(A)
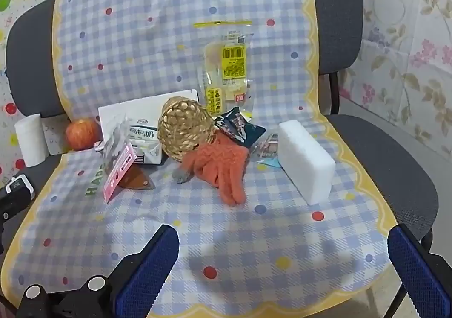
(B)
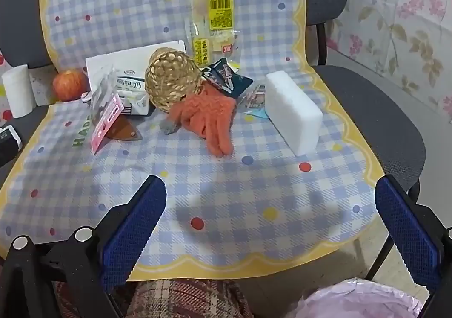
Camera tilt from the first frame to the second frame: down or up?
Down

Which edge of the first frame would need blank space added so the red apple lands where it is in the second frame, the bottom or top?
Bottom

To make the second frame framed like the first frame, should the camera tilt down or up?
Up

